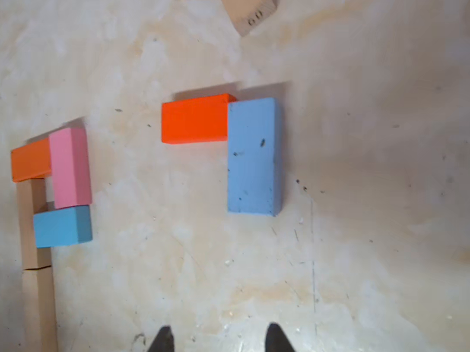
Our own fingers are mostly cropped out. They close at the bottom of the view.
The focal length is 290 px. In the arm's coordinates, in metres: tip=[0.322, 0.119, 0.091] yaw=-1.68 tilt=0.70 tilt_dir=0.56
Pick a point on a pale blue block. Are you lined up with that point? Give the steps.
Pale blue block: at (254, 156)
Where the gripper would land if lowered straight down: (280, 284)
Error right in the image ≈ -0.010 m
Error up in the image ≈ 0.068 m
Image right, in the arm's axes = (cos(yaw), sin(yaw)) = (cos(-1.68), sin(-1.68)) = (-0.109, -0.994)
Image up, in the arm's axes = (-sin(yaw), cos(yaw)) = (0.994, -0.109)
Move = error right * image right + error up * image up = -0.010 * (-0.109, -0.994) + 0.068 * (0.994, -0.109) = (0.069, 0.003) m
Goal = tip + move = (0.322, 0.119) + (0.069, 0.003) = (0.391, 0.122) m
Length of the move = sqrt(0.069^2 + 0.003^2) = 0.069 m
Lined up (within 0.02 m)? 0.069 >= 0.02, so no
